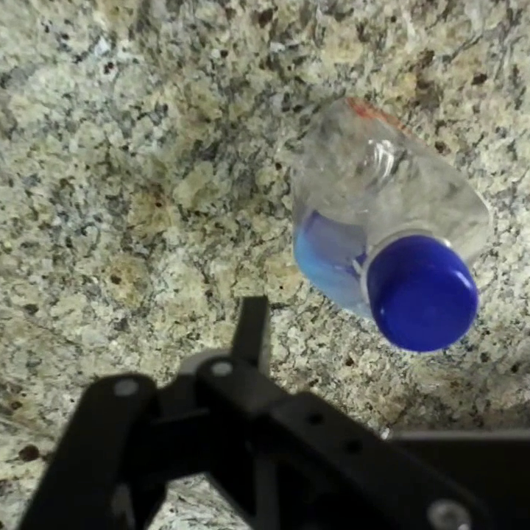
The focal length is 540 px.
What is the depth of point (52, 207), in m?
0.314
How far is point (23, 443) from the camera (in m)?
0.259
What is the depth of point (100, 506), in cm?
7.8
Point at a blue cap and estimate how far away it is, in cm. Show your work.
Location: (419, 280)
Opposite edges: (394, 240), (447, 346)
Apparent span = sqrt((447 - 394)**2 + (346 - 240)**2) = 119 px
Physical span ~ 3.4 cm
Distance from the camera = focal length * physical span / apparent span = 540 * 3.4 / 119 = 15.4 cm
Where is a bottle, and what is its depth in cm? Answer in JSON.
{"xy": [392, 219], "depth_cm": 17.7}
